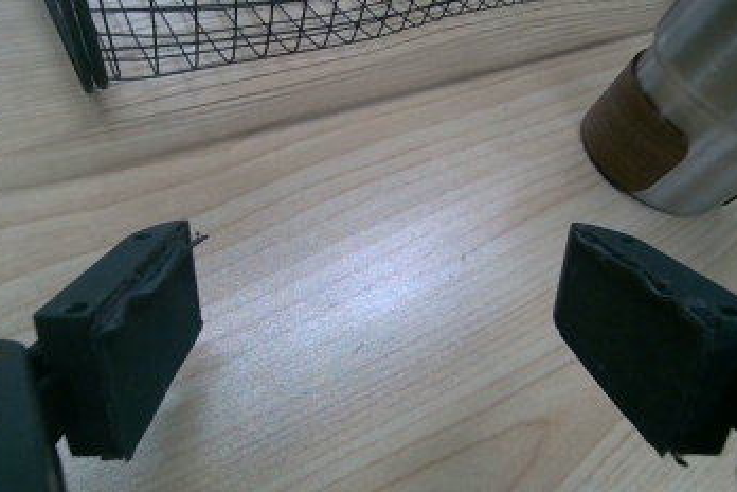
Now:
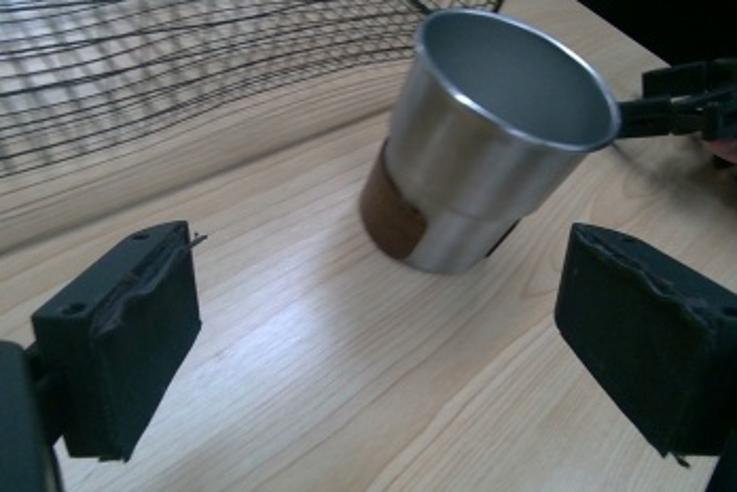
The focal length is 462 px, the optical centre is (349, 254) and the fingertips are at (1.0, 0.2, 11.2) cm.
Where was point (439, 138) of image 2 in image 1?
out of view
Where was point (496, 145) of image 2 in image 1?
out of view
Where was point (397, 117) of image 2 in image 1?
[692, 8]
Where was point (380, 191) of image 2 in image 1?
[627, 111]
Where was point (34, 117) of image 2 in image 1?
[270, 12]
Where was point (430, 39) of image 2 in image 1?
out of view
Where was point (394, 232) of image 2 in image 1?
[636, 158]
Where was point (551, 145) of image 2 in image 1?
out of view
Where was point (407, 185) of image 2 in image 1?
[672, 97]
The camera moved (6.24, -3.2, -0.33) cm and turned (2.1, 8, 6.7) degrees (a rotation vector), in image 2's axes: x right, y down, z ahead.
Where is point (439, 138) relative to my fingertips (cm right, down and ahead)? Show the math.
In image 1: out of view, so can't triangulate
Depth by eye ≈ 15.1 cm
Right of the camera = (x - centre x) × depth / focal length = (439 - 349) × 15.1 / 462 = 2.9 cm
Down from the camera = (y - centre y) × depth / focal length = (138 - 254) × 15.1 / 462 = -3.8 cm
From the fingertips = (right, down, depth) - fingertips = (2.9, -3.8, 15.1) - (1.0, 0.2, 11.2) = (1.9, -4.0, 3.9) cm
Between the fingers? no
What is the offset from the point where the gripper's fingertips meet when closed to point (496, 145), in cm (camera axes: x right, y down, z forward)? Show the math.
In image 1: out of view, so can't triangulate
Depth by eye ≈ 14.1 cm
Right of the camera = (x - centre x) × depth / focal length = (496 - 349) × 14.1 / 462 = 4.5 cm
Down from the camera = (y - centre y) × depth / focal length = (145 - 254) × 14.1 / 462 = -3.3 cm
From the fingertips = (right, down, depth) - fingertips = (4.5, -3.3, 14.1) - (1.0, 0.2, 11.2) = (3.5, -3.5, 2.9) cm
Between the fingers? no
